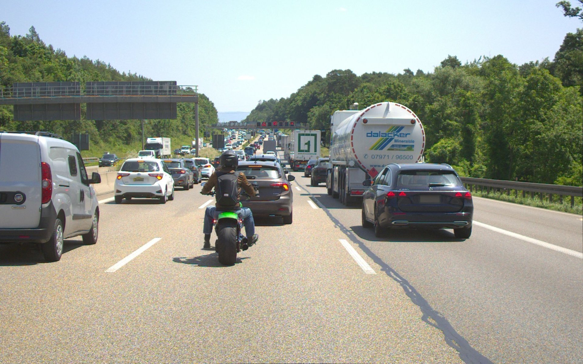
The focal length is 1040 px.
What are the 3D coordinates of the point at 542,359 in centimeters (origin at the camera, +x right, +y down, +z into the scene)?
(195, 139, 802)

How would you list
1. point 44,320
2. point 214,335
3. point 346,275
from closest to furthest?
1. point 214,335
2. point 44,320
3. point 346,275

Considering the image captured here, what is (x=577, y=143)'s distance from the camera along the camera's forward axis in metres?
64.7

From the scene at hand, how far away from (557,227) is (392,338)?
15856 millimetres

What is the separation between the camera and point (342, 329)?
9414 millimetres

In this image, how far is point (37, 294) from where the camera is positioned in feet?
38.1

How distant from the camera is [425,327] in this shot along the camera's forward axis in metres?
9.59

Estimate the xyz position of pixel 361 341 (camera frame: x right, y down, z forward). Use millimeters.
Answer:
(611, 1372, 8797)

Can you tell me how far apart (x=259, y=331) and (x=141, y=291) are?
10.1 ft

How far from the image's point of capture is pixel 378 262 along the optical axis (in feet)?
51.2

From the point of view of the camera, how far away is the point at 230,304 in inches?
432

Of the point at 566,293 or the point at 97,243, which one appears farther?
the point at 97,243

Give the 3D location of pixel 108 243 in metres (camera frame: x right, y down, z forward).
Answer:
(-3.23, 1.15, 18.58)

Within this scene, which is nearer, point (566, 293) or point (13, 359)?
point (13, 359)

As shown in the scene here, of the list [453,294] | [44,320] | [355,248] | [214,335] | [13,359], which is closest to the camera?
[13,359]

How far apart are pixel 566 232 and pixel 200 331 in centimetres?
1498

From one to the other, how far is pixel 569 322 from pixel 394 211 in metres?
9.74

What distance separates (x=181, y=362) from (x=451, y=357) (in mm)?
2092

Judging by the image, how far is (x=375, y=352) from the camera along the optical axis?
328 inches

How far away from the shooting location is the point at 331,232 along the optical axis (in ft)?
71.5

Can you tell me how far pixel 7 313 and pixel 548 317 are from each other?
5346 mm

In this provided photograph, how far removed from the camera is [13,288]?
1214 centimetres

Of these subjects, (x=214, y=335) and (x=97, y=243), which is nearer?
(x=214, y=335)
